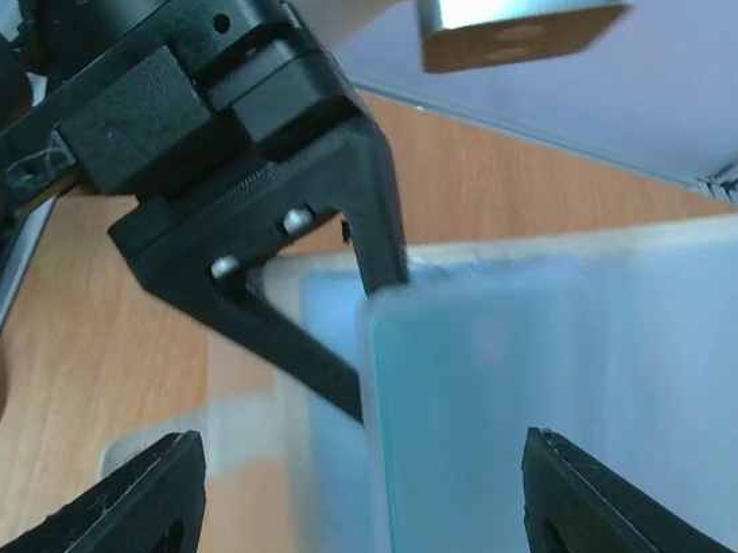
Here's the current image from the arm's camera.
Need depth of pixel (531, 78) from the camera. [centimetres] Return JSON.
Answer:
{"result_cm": 58.8}
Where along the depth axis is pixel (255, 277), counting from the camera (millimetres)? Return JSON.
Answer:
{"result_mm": 137}
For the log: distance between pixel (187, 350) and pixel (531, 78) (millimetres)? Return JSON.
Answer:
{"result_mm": 471}
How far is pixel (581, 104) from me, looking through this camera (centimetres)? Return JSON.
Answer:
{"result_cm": 61.5}
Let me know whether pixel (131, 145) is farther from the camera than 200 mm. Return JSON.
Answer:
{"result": false}
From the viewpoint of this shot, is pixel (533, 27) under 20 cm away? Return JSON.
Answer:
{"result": true}
